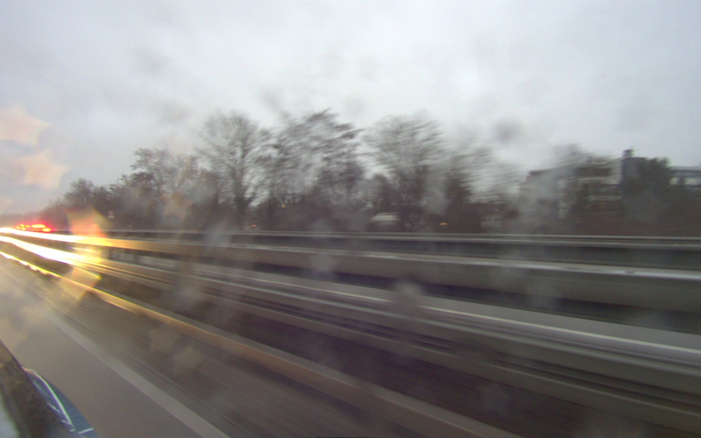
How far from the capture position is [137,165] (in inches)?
2113

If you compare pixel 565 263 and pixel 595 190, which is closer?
pixel 565 263

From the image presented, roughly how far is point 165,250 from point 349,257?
325cm

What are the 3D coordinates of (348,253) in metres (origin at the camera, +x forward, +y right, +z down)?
(5.00, 0.05, 0.47)

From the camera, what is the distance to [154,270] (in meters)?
10.4

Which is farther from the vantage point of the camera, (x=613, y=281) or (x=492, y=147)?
(x=492, y=147)

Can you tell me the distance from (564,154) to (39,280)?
39.0 m

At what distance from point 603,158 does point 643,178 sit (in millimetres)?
41598

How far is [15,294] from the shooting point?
7.95m

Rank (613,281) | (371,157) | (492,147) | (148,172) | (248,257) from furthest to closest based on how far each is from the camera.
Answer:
(148,172) > (371,157) > (492,147) > (248,257) > (613,281)

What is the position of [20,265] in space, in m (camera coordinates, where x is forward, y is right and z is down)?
(13.88, -12.39, 1.76)

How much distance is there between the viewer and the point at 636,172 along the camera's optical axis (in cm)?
6671

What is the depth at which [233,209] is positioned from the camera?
40544 mm

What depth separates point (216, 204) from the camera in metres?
39.3

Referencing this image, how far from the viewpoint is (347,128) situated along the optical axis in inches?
80.7

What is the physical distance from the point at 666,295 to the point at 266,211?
3280 cm

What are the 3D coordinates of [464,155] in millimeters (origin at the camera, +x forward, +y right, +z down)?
(20748, 6792, -3445)

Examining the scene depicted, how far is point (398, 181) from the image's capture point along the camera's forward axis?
2411cm

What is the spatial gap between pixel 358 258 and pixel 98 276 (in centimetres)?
804

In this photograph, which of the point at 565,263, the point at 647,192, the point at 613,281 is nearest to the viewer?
the point at 613,281

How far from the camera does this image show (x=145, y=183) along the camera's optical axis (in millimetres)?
45031

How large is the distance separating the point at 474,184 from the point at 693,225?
895 cm

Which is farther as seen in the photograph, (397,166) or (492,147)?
(397,166)
